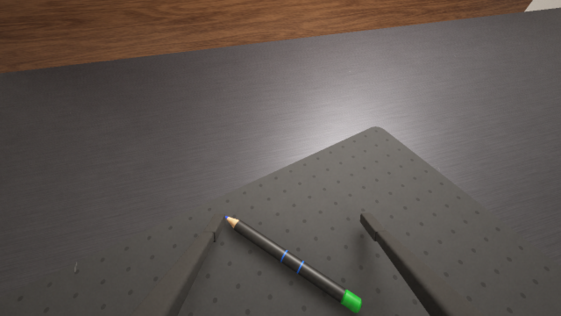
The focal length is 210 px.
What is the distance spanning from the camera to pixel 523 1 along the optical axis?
62.1 cm

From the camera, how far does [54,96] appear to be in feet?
0.958

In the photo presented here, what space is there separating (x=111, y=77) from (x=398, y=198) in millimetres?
421

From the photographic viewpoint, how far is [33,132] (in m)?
0.246

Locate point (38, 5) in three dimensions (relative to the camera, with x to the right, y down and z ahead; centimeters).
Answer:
(-44.0, -27.6, 38.1)

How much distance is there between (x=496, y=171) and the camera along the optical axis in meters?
0.205

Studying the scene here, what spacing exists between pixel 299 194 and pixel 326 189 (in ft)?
0.085

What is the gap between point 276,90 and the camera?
0.296m

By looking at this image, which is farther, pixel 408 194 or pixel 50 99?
pixel 50 99

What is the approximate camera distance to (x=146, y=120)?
258 millimetres

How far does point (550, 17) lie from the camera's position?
470mm

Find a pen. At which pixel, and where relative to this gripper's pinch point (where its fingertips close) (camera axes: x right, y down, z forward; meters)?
(298,265), offset (0.003, 0.027, -0.021)

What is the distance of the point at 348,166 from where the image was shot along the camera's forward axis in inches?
8.27

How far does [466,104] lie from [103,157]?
1.429 ft

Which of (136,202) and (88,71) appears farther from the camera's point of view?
(88,71)

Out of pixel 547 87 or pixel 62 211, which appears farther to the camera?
pixel 547 87

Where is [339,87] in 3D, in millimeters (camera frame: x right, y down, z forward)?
(85, -101, 300)
